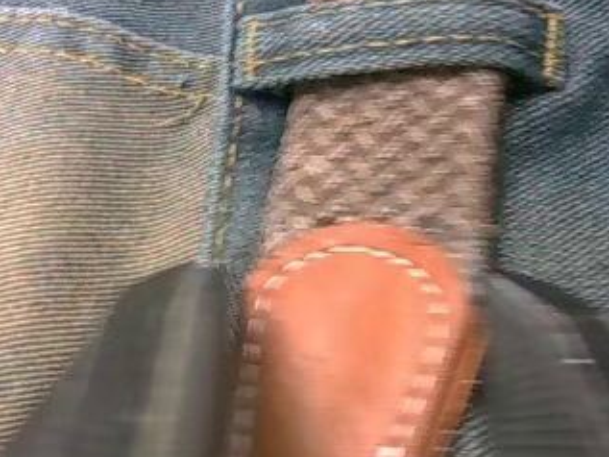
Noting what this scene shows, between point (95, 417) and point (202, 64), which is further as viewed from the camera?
point (202, 64)

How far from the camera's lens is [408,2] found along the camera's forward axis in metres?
0.109

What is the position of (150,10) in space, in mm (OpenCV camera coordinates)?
(-26, -37, 130)

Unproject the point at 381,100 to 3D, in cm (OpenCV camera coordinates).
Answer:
(1.1, -1.8, 10.8)

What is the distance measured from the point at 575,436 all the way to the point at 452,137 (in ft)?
0.154

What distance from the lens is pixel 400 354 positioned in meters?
0.089

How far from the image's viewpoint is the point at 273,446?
0.089 metres

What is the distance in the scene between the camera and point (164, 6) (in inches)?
5.16

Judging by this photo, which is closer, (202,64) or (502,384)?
(502,384)

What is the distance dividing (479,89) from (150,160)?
1.99 inches

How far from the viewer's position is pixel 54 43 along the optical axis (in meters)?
0.122

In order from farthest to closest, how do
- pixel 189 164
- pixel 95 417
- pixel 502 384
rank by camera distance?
pixel 189 164
pixel 502 384
pixel 95 417

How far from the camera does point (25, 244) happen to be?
10.7 centimetres

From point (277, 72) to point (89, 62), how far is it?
0.032 meters

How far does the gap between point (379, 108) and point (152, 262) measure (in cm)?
4.0

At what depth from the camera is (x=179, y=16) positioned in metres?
0.130

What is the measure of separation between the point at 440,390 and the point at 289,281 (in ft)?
0.076

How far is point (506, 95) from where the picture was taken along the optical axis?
0.108 m

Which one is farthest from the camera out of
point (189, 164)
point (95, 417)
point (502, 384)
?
point (189, 164)

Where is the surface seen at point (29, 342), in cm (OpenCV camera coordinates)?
(-3.7, 1.5, 10.1)

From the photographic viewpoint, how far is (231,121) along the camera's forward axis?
4.56 inches

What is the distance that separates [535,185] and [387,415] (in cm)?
4.2

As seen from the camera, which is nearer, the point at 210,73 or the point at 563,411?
the point at 563,411
